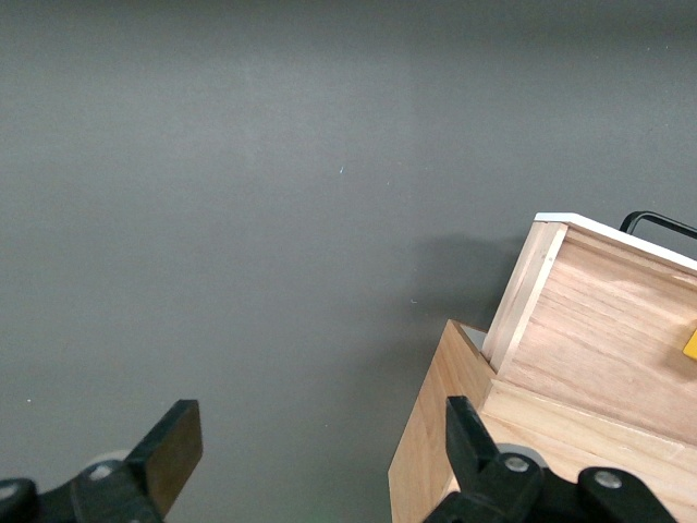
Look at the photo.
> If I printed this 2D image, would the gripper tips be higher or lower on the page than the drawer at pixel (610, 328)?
lower
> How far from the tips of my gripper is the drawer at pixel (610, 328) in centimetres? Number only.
42.0
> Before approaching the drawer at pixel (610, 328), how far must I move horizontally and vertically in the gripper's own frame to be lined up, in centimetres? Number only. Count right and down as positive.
29.5, 3.3
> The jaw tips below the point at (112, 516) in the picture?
no
